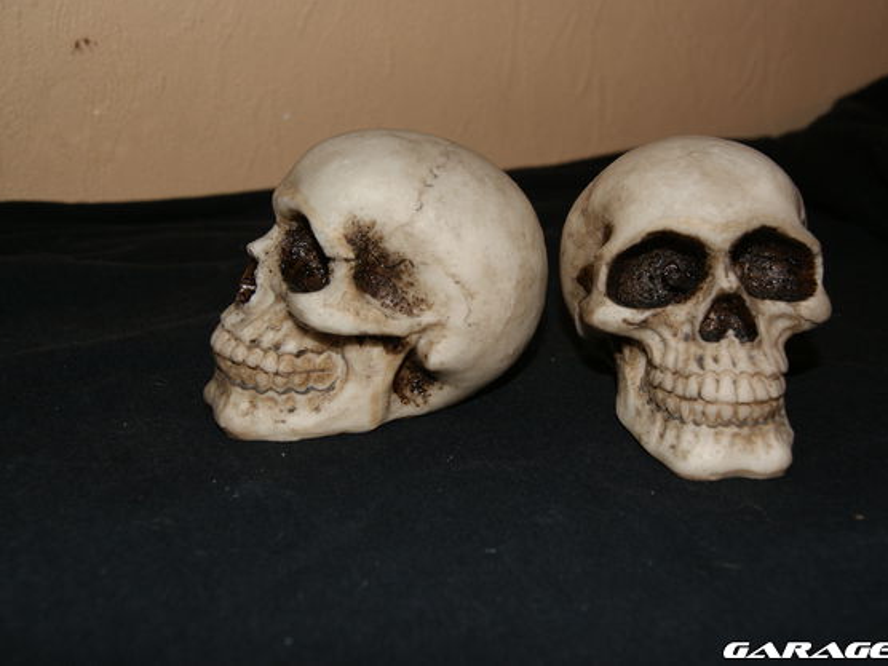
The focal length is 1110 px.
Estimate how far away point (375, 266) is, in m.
0.42
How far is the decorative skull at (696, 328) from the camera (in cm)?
45.6
